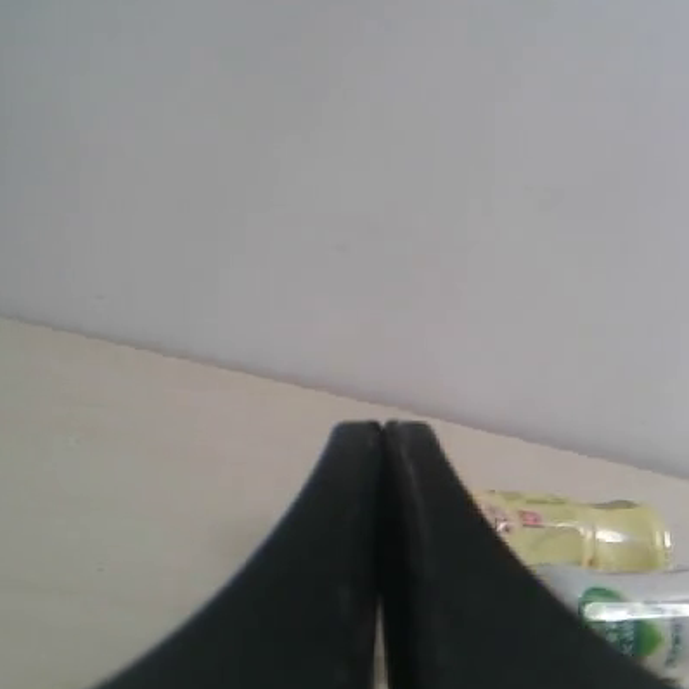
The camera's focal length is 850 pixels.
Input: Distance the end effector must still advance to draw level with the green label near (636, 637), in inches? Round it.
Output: approx. 10 inches
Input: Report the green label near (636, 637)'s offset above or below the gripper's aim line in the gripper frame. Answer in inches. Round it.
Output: down: 11 inches
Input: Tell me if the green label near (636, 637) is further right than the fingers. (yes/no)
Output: yes
